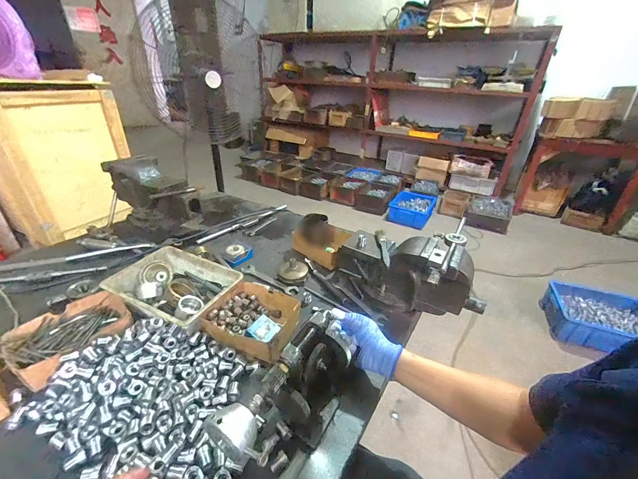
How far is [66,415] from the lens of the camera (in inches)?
16.76

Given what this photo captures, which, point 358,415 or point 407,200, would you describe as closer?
point 358,415

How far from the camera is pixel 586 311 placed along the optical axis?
1.41m

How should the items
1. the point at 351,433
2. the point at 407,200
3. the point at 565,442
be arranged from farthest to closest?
1. the point at 407,200
2. the point at 351,433
3. the point at 565,442

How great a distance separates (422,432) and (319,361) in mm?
861

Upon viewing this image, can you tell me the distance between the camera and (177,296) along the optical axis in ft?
1.94

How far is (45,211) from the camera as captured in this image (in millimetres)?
1658

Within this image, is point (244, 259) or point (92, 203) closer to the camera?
point (244, 259)

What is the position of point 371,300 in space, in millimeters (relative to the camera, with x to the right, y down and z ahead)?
(126, 144, 682)

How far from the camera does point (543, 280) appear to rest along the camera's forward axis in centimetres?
181.4

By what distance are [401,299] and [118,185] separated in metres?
1.01

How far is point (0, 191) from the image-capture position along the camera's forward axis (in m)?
1.66

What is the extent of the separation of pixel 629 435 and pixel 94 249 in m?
1.04

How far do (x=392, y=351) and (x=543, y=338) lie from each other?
139.3cm

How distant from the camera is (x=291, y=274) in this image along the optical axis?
732mm

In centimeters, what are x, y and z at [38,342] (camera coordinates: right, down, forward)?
(-50.2, 18.4, 51.4)

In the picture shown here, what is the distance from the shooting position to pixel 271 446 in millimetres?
393

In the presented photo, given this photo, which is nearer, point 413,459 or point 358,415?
point 358,415

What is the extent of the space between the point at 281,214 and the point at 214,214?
27.2 cm

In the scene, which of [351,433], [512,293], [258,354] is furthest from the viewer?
[512,293]

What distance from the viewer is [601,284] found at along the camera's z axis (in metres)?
1.91

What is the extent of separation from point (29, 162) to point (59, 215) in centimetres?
31.0

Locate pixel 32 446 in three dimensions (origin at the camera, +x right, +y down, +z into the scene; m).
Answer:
(-0.399, 0.288, 0.399)
